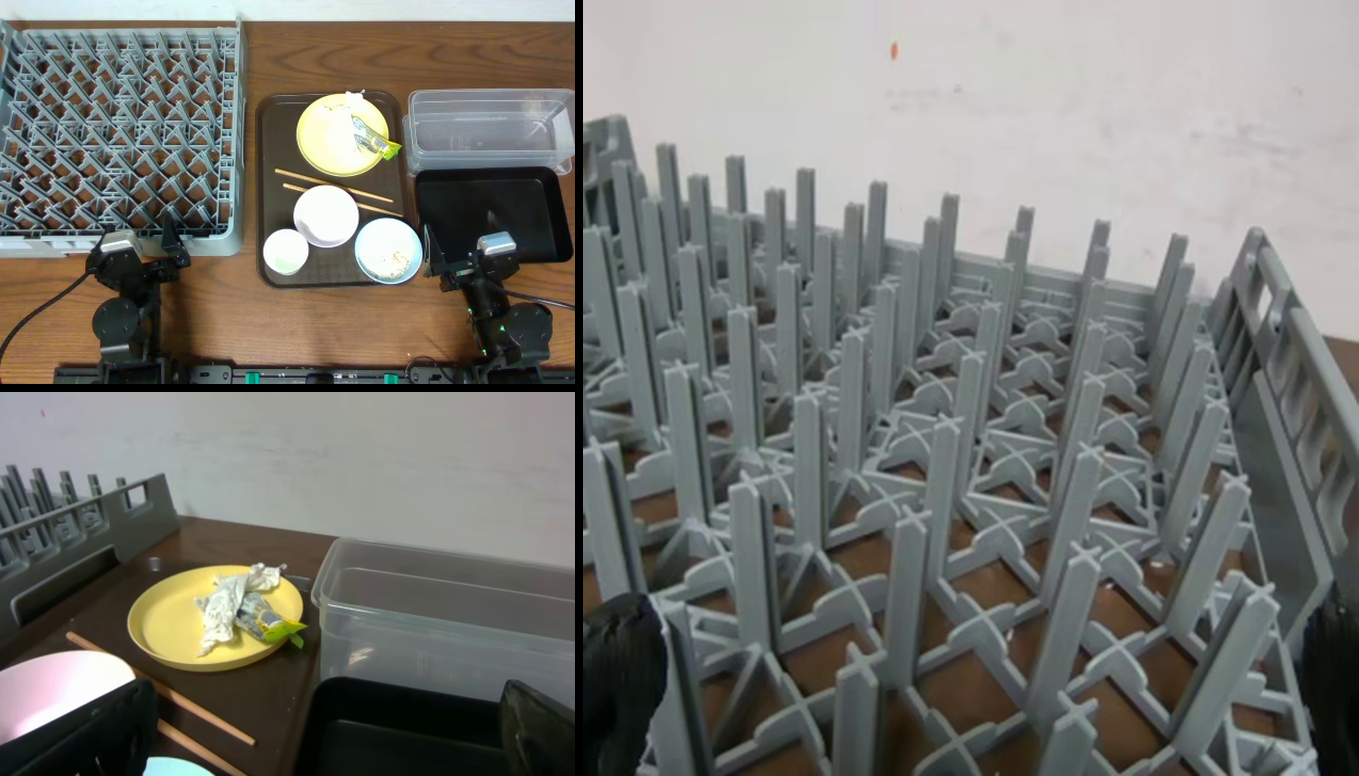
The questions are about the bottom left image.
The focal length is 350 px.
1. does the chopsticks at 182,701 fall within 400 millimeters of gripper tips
yes
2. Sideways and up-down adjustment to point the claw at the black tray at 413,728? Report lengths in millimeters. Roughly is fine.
72 right, 153 down
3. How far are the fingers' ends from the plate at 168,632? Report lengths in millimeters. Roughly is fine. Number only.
319
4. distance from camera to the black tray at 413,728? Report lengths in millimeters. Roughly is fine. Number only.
279
